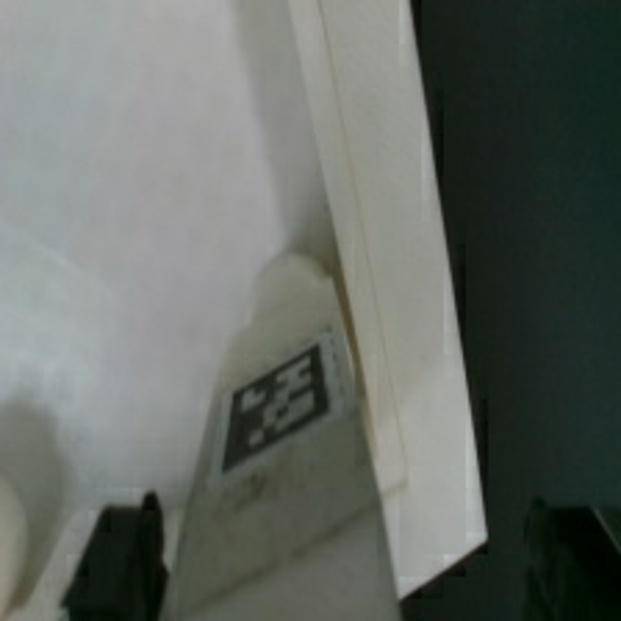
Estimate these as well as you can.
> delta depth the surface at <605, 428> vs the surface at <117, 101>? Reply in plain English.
Around 0.032 metres deeper.
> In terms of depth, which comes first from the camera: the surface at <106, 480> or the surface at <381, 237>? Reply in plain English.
The surface at <381, 237> is closest.
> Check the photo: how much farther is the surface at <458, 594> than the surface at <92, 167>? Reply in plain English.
By about 0.036 metres.
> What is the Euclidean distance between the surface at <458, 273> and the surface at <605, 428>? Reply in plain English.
About 0.068 metres.
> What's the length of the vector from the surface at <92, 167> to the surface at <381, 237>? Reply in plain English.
Somewhere around 0.087 metres.
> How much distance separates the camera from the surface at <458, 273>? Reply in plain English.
0.148 metres, roughly.
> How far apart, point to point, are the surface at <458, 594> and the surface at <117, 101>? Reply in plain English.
Approximately 0.154 metres.
